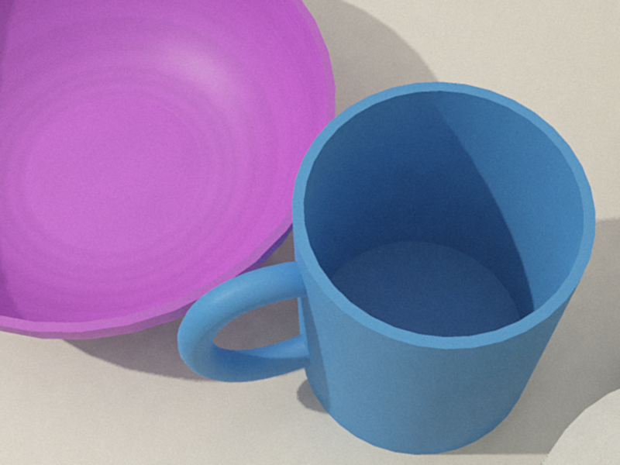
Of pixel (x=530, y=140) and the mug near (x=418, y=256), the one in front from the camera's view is pixel (x=530, y=140).
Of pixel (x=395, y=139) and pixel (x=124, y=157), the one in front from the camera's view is pixel (x=395, y=139).
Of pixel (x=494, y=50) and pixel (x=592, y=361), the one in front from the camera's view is pixel (x=592, y=361).
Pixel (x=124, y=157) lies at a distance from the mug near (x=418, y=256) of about 11.3 cm.
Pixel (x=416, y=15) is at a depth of 41.7 cm.
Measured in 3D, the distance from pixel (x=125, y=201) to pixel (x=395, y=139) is 11.6 cm.
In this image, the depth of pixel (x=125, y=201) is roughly 37.7 cm.
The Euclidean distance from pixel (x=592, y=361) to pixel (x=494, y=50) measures 12.9 cm.
